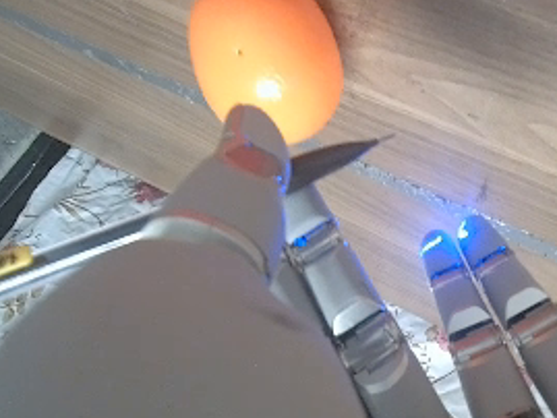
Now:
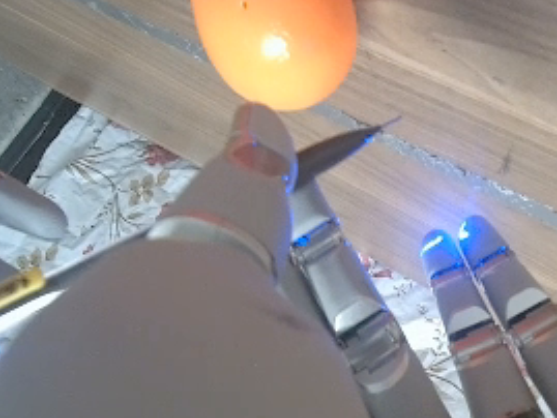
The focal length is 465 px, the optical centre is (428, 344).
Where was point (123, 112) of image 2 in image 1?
[112, 152]
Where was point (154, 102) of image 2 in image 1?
[144, 142]
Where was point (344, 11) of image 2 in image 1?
[331, 55]
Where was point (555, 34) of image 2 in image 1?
[522, 74]
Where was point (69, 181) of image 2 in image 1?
[57, 219]
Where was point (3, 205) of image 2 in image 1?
moved
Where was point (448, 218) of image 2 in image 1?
hidden
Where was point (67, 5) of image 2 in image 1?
[62, 53]
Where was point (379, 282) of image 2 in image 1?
hidden
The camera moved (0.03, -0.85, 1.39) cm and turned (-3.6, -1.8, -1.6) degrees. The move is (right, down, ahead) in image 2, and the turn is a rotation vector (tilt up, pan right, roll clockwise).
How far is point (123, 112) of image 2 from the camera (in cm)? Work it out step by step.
Same point in image 1: (112, 152)
Lens distortion: small, but non-square pixels can throw off triangulation
Depth by eye ~ 59.8 cm
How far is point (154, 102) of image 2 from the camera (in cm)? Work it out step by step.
Same point in image 1: (144, 142)
Lens distortion: small, but non-square pixels can throw off triangulation
Depth by eye ~ 51.6 cm
